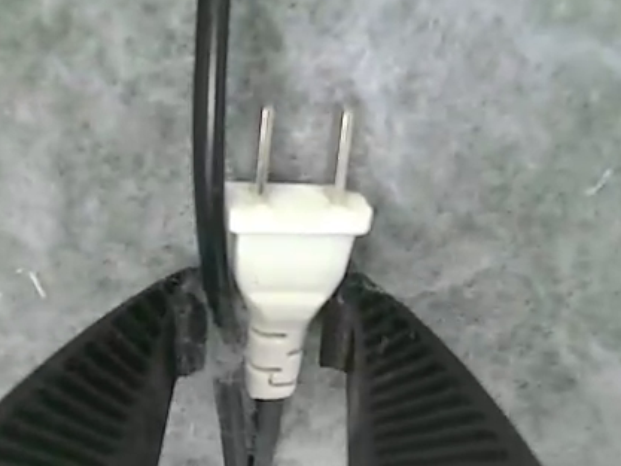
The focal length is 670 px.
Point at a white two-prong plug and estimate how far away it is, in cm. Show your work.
Location: (291, 237)
Endpoints: (231, 257), (352, 246)
Span in the image = √((352 - 231)² + (257 - 246)²) = 121 px
True span ≈ 1.9 cm
Depth = focal length × true span / span in the image = 670 × 1.9 / 121 = 10.5 cm
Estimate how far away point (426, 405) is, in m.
0.092
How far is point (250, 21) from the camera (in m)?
0.102
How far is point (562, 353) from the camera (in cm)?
12.5
